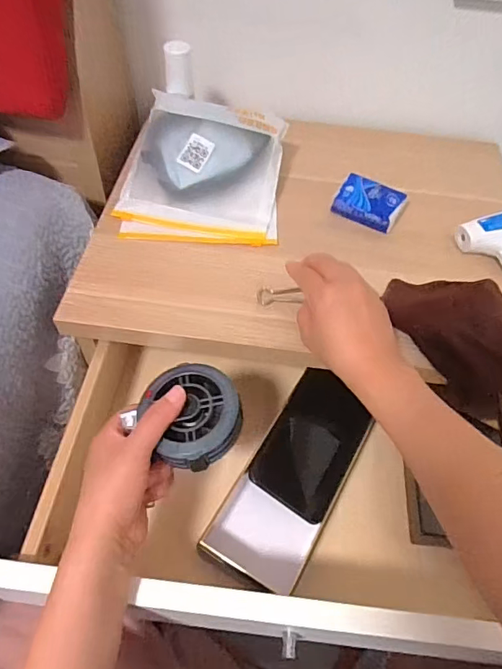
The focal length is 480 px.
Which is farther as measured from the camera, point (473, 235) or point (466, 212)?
point (466, 212)

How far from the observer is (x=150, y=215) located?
0.546m

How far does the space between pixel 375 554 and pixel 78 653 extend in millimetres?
278

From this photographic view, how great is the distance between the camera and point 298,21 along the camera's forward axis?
0.633 meters

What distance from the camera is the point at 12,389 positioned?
45.1 centimetres

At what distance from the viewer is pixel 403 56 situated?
2.001 feet

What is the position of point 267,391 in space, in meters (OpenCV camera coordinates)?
(0.019, 0.068, 0.567)

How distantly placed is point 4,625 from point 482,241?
0.590 m

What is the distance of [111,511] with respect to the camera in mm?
335

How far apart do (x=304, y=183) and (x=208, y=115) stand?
0.149 metres

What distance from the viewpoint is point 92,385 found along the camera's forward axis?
18.71 inches

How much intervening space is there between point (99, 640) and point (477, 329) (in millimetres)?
379

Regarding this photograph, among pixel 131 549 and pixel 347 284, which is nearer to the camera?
pixel 131 549

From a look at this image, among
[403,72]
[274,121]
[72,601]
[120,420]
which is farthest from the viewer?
[403,72]

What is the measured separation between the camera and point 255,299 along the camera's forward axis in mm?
488

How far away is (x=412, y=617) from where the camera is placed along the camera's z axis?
35.2cm

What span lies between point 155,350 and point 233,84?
40.9cm

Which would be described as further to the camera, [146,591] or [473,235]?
[473,235]

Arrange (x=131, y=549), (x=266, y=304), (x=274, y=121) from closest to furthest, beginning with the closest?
(x=131, y=549), (x=266, y=304), (x=274, y=121)

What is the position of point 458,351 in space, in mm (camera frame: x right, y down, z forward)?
(186, 15, 430)

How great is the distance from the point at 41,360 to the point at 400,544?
0.399 metres

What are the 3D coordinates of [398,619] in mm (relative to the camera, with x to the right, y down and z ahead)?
(109, 212, 356)

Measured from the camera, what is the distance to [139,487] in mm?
350
